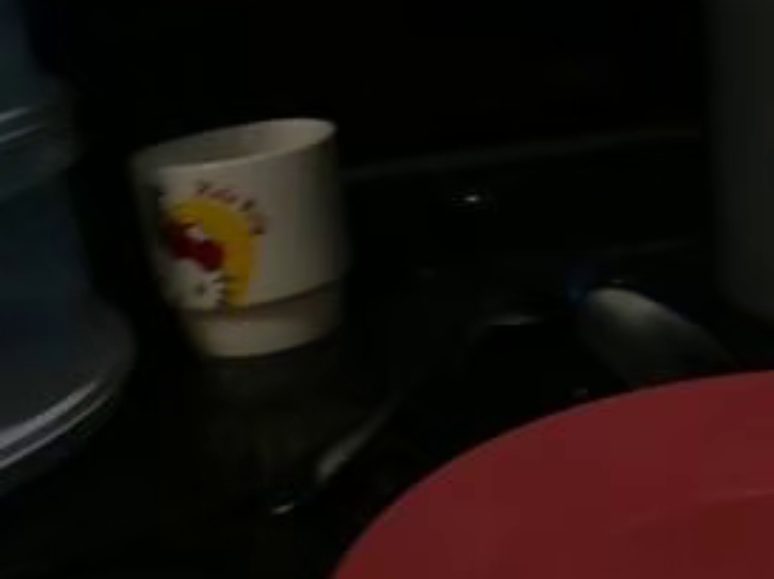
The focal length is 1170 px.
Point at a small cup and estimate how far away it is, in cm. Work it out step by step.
Pixel: (238, 201)
Edge pixels: (154, 256), (343, 224)
Size in pixels = √((343 − 154)² + (256 − 224)²) = 192 px
True size ≈ 7.8 cm
Distance from the camera = focal length × true size / size in pixels = 1170 × 7.8 / 192 = 47.5 cm
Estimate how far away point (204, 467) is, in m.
0.393
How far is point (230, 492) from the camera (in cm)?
37.4
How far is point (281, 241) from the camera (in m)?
0.460
